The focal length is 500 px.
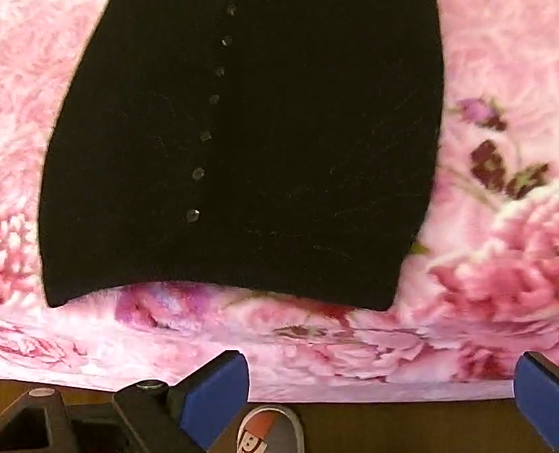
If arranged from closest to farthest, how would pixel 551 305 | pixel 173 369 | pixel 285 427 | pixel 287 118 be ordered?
pixel 551 305 < pixel 287 118 < pixel 173 369 < pixel 285 427

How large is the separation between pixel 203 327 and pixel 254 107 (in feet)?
0.630

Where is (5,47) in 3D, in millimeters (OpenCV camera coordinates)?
(-412, -260, 622)

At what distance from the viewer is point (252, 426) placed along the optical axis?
2.519ft

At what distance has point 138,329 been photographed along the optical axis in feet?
1.373

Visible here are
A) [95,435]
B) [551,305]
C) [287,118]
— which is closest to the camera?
[95,435]

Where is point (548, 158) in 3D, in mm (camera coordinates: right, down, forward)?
(215, -58, 361)

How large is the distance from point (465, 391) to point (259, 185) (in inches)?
13.89

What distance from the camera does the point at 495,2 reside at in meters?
0.449

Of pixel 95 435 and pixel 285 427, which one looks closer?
pixel 95 435

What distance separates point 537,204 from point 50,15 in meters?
0.666

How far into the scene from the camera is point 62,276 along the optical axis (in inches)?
16.69

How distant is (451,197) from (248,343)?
0.217m

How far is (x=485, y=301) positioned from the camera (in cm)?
33.9

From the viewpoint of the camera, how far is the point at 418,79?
16.16 inches

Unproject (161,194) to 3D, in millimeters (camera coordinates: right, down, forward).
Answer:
(-101, -28, 418)

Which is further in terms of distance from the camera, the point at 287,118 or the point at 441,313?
the point at 287,118

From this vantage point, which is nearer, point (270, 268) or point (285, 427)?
point (270, 268)

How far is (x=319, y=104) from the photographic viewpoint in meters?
0.420

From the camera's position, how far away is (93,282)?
406 mm

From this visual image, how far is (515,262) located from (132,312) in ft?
1.024

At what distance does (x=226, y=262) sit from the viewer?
0.378 metres

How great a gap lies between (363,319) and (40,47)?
553mm
